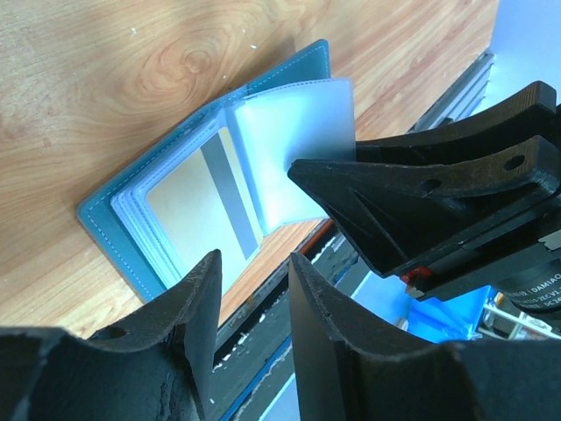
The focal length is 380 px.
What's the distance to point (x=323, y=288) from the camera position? About 0.103 m.
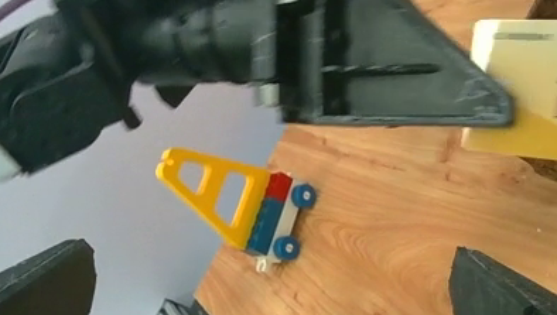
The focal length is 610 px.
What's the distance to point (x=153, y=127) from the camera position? About 0.818 m.
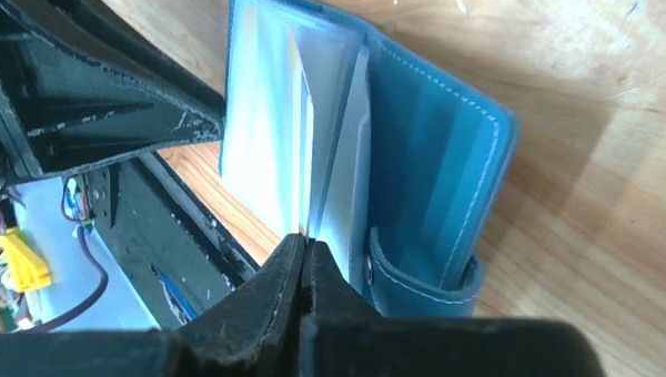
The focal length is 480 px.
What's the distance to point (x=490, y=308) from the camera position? About 0.158 m.
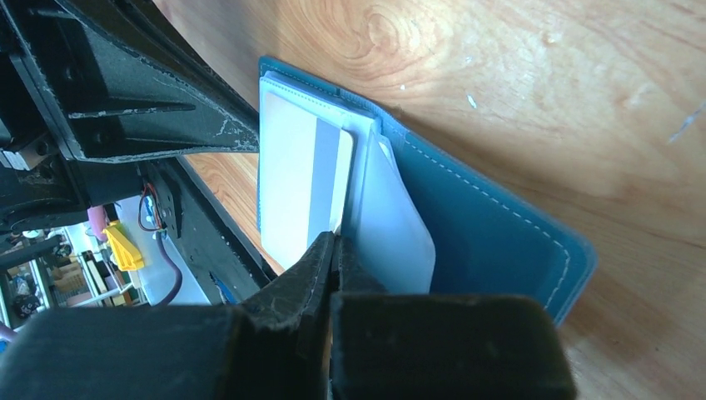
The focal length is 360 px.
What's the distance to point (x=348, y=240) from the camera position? About 0.133 m.
